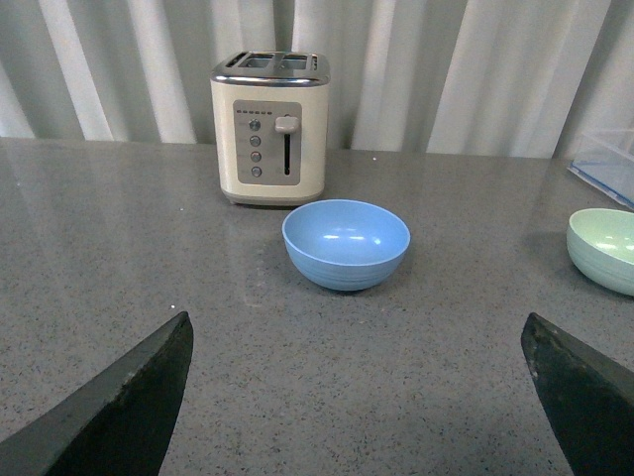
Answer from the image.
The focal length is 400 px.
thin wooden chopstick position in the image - Not visible
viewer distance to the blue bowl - 18.7 inches
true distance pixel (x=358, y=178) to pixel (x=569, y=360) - 24.2 inches
